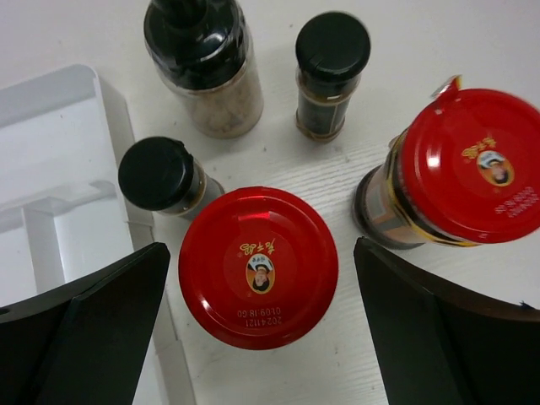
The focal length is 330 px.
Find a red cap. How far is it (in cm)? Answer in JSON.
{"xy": [257, 263], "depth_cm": 13.4}
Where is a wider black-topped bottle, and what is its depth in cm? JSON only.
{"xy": [199, 42], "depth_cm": 17.5}
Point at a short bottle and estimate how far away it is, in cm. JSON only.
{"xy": [162, 179], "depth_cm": 17.2}
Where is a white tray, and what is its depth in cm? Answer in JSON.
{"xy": [68, 223], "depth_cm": 27.7}
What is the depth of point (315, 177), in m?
0.28
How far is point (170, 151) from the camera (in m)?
0.17
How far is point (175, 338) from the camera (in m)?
0.26
